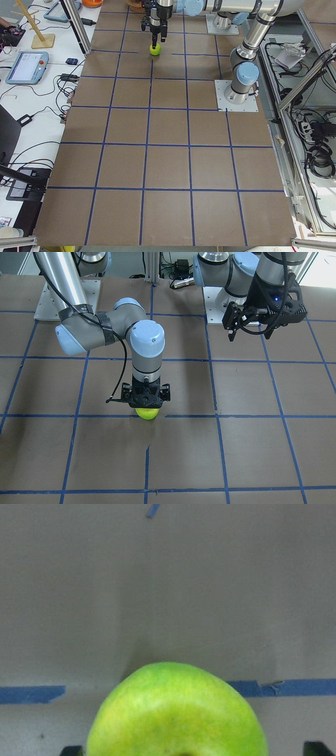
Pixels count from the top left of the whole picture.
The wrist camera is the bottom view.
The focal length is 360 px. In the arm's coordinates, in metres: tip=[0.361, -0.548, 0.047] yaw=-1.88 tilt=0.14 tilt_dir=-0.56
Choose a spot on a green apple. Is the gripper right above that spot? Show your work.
Green apple: pixel (178, 739)
Going straight down, the gripper lands at: (190, 751)
Gap right in the image: about -0.005 m
Gap up in the image: about 0.007 m
Image right, in the arm's axes = (cos(yaw), sin(yaw)) = (cos(-1.88), sin(-1.88)) = (-0.304, -0.953)
Image up, in the arm's axes = (-sin(yaw), cos(yaw)) = (0.953, -0.304)
Move = gap right * image right + gap up * image up = -0.005 * (-0.304, -0.953) + 0.007 * (0.953, -0.304) = (0.008, 0.003) m
Target = tip + move = (0.361, -0.548) + (0.008, 0.003) = (0.369, -0.545) m
Distance to move = sqrt(0.008^2 + 0.003^2) = 0.009 m
Lined up (within 0.02 m)? 0.009 < 0.02, so yes
